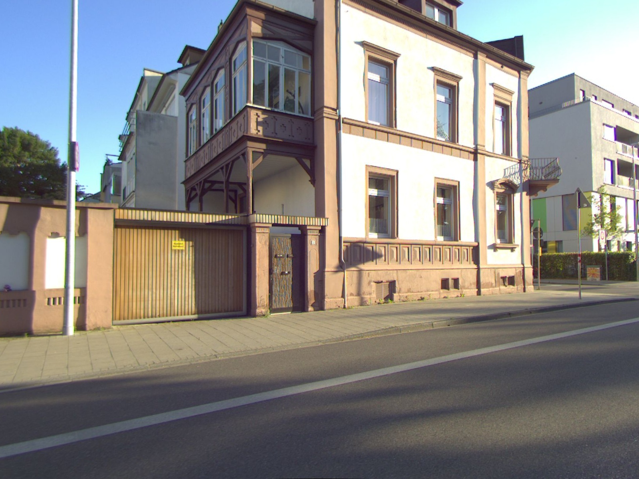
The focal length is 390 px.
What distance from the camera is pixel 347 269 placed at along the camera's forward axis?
11751 mm

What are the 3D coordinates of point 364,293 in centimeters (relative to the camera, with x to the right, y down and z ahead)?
(137, 158, 1202)

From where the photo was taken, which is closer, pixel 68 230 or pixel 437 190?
pixel 68 230

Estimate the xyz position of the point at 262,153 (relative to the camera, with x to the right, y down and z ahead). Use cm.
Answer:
(-159, -230, 1094)

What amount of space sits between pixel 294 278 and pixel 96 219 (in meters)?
5.00

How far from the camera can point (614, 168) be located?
38.6m

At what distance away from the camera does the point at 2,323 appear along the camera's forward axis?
740cm

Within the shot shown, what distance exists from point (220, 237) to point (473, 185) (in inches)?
398

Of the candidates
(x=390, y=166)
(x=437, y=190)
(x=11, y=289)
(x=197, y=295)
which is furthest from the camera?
(x=437, y=190)

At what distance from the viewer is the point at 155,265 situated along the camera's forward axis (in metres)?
9.29

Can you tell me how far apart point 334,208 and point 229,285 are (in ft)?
11.9

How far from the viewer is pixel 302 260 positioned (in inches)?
435

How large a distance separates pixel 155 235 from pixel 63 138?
8.78 ft

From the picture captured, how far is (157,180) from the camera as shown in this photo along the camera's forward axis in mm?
19804

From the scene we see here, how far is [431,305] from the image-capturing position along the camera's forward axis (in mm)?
11444

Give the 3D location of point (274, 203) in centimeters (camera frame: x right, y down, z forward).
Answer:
(-159, -124, 1409)

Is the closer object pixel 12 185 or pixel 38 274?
pixel 38 274

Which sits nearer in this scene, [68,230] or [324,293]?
[68,230]

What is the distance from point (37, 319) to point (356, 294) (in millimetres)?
7839

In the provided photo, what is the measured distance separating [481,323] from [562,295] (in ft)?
23.9

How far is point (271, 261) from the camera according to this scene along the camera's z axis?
10.6 metres

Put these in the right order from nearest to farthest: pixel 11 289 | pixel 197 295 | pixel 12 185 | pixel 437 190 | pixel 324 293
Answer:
pixel 11 289
pixel 197 295
pixel 324 293
pixel 437 190
pixel 12 185

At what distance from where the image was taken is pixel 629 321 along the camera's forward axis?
343 inches
